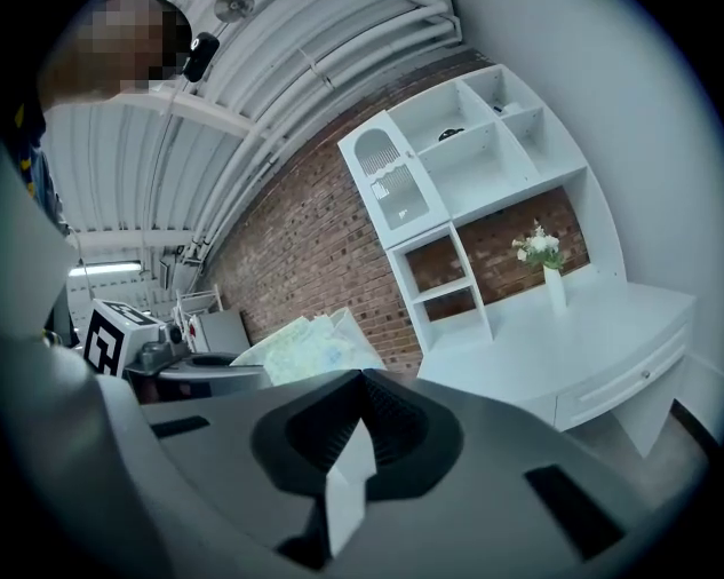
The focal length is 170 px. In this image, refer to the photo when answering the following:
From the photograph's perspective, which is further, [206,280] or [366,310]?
[206,280]

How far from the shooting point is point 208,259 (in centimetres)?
247.7

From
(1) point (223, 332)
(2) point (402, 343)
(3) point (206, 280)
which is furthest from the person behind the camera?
(3) point (206, 280)

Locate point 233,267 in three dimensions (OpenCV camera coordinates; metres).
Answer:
(-1.716, -0.291, 2.005)

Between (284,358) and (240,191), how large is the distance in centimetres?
211.7

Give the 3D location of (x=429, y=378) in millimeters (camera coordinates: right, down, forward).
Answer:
(246, 325, 572)

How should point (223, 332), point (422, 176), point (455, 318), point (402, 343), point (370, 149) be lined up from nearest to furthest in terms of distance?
point (422, 176) → point (370, 149) → point (455, 318) → point (402, 343) → point (223, 332)

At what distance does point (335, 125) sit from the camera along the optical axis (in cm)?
109.4

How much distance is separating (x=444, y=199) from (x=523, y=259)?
19.31 inches

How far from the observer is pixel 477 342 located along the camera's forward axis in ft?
2.029

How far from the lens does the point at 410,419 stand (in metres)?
0.063

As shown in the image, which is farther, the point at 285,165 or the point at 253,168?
the point at 285,165

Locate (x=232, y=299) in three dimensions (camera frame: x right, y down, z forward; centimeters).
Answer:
(-183.3, 14.6, 212.9)

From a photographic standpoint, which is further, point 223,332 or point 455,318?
point 223,332

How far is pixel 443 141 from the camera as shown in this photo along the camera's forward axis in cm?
55.0

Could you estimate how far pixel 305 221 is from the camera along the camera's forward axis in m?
1.324

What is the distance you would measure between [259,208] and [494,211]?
6.765 feet

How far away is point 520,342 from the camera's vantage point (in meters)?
0.473

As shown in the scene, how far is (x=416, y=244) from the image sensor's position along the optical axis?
2.532ft

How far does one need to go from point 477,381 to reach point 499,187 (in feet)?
2.969

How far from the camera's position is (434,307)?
3.194 feet

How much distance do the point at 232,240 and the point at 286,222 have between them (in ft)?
3.878

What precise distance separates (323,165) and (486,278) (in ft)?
4.631
